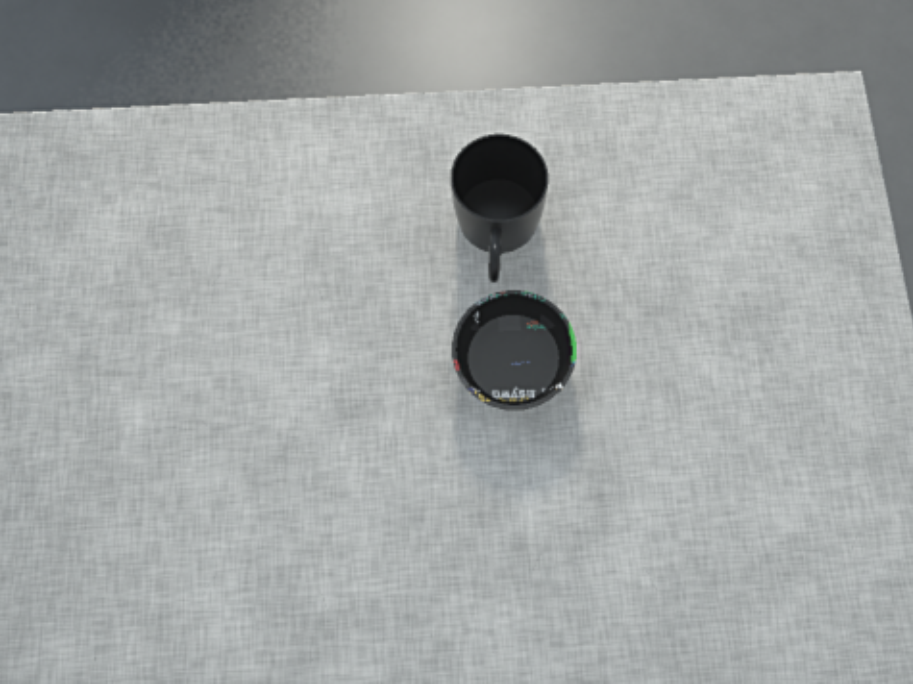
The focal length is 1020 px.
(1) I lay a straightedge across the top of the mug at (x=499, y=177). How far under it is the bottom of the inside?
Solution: 75 mm
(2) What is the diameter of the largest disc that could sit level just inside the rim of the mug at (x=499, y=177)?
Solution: 81 mm
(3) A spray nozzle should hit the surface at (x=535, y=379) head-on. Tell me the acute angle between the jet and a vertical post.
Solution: 1 deg
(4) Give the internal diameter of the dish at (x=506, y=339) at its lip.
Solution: 102 mm
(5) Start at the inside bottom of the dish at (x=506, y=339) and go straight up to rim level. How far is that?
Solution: 27 mm
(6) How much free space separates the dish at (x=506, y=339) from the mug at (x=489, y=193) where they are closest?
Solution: 9 mm
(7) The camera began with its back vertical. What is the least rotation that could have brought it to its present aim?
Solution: 72 deg
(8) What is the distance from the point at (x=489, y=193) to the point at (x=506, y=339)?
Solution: 146 mm
